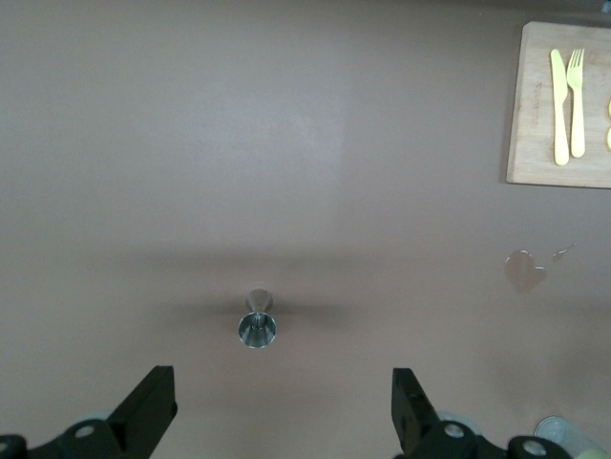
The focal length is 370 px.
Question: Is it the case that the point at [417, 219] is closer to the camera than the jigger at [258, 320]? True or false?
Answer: false

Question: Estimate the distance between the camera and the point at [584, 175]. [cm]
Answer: approximately 58.8cm

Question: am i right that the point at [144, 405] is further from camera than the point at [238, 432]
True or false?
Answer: false

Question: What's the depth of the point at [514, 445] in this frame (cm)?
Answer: approximately 9.5cm

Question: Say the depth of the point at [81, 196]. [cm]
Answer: approximately 52.1cm

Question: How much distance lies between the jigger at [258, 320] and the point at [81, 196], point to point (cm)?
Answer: approximately 30.7cm

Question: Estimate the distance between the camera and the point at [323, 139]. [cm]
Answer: approximately 54.8cm

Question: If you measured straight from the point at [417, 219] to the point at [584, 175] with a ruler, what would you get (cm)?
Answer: approximately 28.0cm

